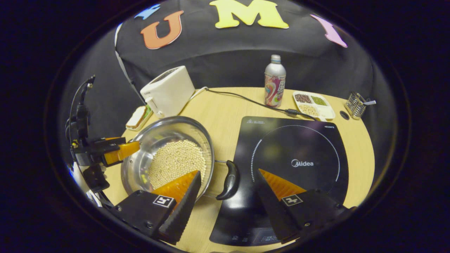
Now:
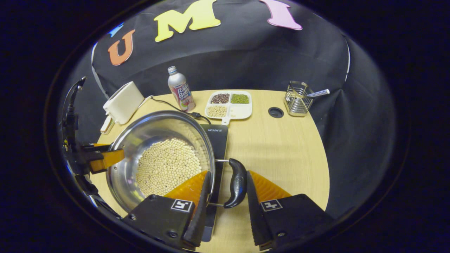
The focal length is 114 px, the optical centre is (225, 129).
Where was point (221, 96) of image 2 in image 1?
[302, 96]
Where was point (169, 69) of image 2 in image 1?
[273, 57]
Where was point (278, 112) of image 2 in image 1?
[345, 116]
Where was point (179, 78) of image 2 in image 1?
[282, 70]
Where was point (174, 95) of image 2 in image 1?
[272, 87]
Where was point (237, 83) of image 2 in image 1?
[300, 85]
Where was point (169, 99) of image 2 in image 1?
[240, 92]
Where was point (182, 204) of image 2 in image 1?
on the gripper
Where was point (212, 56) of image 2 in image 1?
[283, 56]
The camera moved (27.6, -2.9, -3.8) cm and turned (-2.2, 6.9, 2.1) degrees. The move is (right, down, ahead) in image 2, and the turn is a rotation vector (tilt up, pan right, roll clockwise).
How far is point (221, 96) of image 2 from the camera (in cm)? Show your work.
In image 1: (302, 96)
Lens distortion: too large to triangulate
Depth by eye ≈ 43.1 cm
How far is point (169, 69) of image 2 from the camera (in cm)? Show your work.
In image 1: (273, 57)
Lens distortion: too large to triangulate
Depth by eye ≈ 28.0 cm
